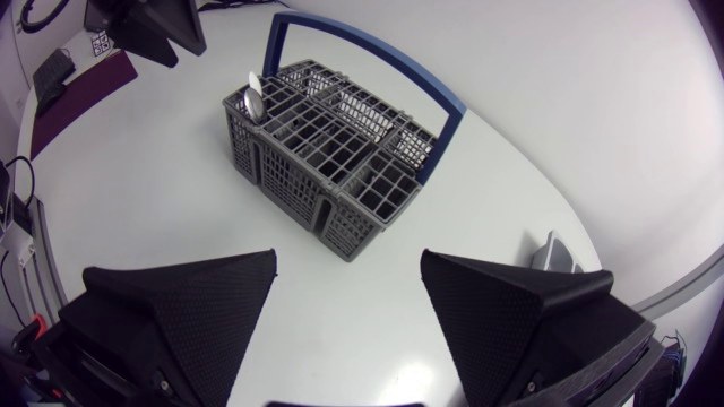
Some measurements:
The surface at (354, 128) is 12.2 cm above the work surface.
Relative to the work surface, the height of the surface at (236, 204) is 0.0 cm.
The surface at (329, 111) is 12.1 cm above the work surface.
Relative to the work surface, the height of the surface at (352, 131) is 12.0 cm.
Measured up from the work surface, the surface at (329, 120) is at 12.2 cm.
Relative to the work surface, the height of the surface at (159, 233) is 0.0 cm.
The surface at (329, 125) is 11.9 cm above the work surface.
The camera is 29.8 cm above the work surface.
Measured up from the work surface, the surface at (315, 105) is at 12.2 cm.
